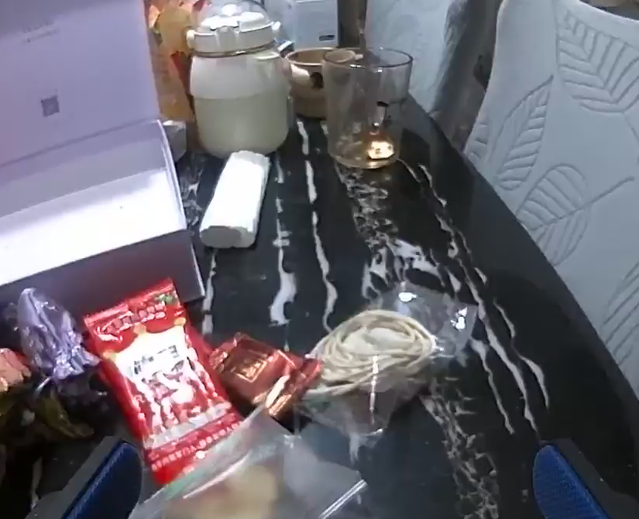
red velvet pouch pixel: not found
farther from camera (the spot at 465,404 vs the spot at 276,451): the spot at 465,404
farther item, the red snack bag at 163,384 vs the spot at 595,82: the spot at 595,82
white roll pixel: 236,202
